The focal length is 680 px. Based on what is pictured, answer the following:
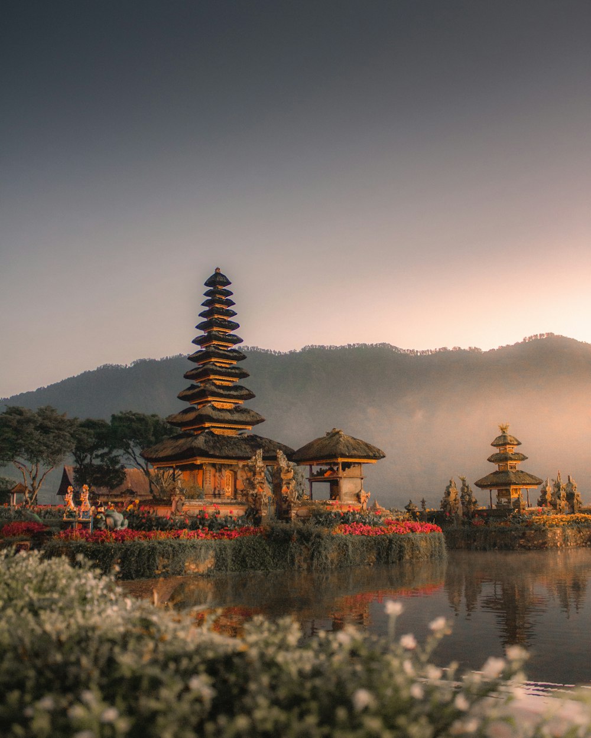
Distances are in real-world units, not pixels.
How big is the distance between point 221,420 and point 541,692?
35.7 metres

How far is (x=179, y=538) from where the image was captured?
18.8 meters

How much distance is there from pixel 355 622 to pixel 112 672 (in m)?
7.96

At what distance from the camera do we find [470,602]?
13703 millimetres

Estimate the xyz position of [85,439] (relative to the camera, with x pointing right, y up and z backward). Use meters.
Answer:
(-19.96, -6.73, -64.81)

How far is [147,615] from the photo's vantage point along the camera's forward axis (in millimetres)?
5051

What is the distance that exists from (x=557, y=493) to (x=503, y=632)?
34.1 m

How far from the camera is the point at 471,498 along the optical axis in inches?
1695

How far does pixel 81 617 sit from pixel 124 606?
4.25 feet

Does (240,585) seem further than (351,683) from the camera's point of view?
Yes

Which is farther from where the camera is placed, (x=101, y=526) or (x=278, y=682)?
(x=101, y=526)

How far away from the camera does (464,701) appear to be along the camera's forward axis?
334 centimetres

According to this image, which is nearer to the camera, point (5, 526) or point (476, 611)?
point (476, 611)

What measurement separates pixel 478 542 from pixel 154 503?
17.4 meters

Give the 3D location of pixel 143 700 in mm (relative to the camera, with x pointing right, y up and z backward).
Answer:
(-722, -1581, -3240)

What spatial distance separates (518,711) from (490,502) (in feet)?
148

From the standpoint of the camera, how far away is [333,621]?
36.6ft

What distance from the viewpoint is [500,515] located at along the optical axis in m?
39.5

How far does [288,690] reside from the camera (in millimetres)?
3412

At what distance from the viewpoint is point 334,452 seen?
35875 millimetres

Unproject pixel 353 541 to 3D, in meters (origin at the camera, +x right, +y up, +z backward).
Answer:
(1.89, -5.63, -22.14)

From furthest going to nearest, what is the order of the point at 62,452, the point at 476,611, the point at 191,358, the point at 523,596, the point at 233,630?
the point at 62,452 > the point at 191,358 > the point at 523,596 > the point at 476,611 > the point at 233,630

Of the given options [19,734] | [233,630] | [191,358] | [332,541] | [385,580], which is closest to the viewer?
[19,734]
